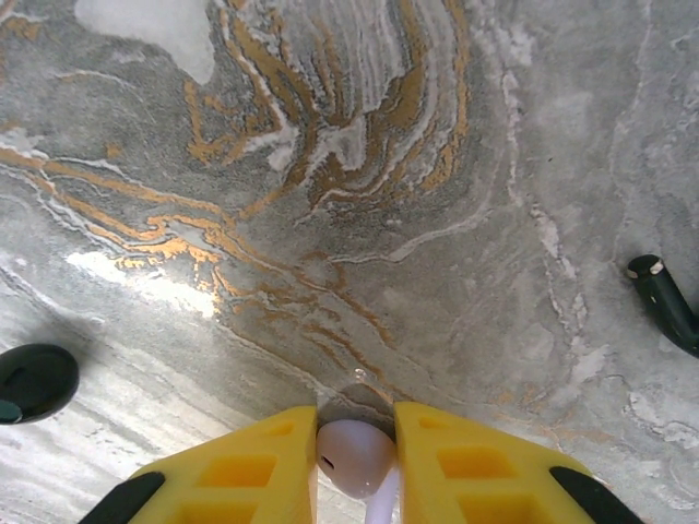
Q: Depth check: which is nearer the camera, the surface at [673, 388] or the surface at [357, 97]?
A: surface at [357, 97]
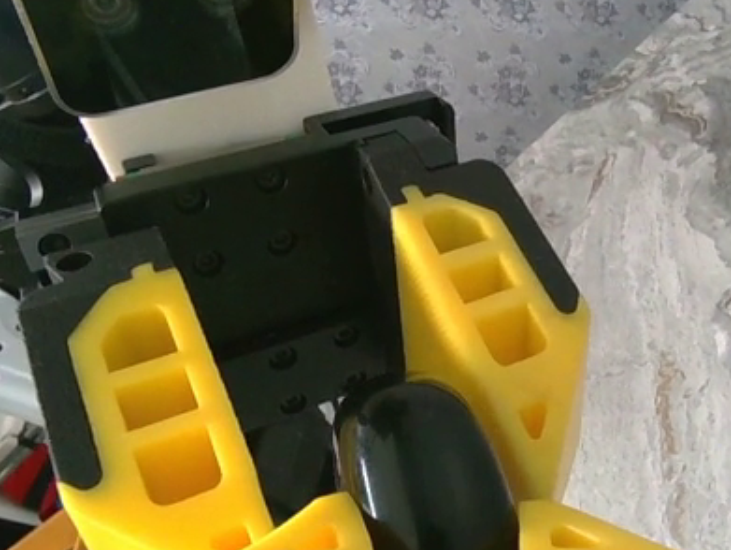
Q: Depth check: which is nearer the camera, the surface at [365, 485] or the surface at [410, 227]?
A: surface at [365, 485]
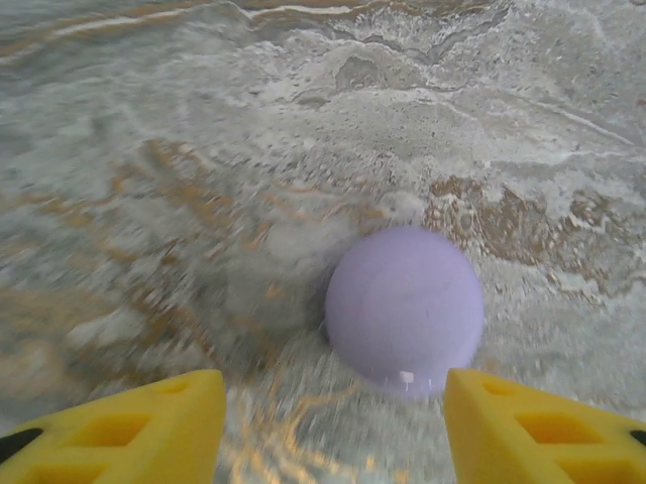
Q: Depth check: which is nearer the camera, the surface at [467, 236] or the surface at [257, 266]?
A: surface at [257, 266]
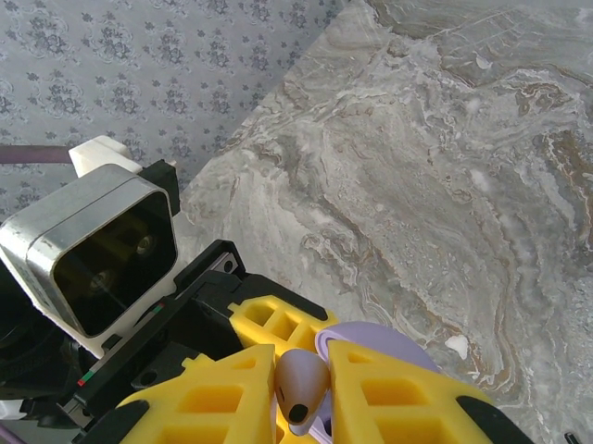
Q: Depth check: which is nearer the camera, the surface at [509, 101] or the surface at [41, 191]?
A: surface at [509, 101]
